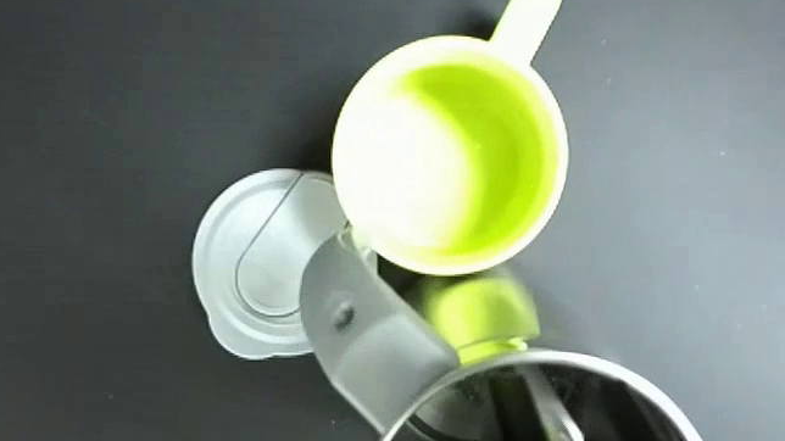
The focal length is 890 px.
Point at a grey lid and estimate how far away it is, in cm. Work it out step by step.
Pixel: (268, 262)
Edges: (237, 355), (286, 168)
Apparent span = √((286 - 237)² + (355 - 168)²) = 193 px
Actual span ≈ 9.1 cm
Distance from the camera = focal length · actual span / apparent span = 890 · 9.1 / 193 = 42.0 cm
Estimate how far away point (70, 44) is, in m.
0.411
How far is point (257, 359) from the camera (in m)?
0.433
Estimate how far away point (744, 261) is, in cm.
42.1
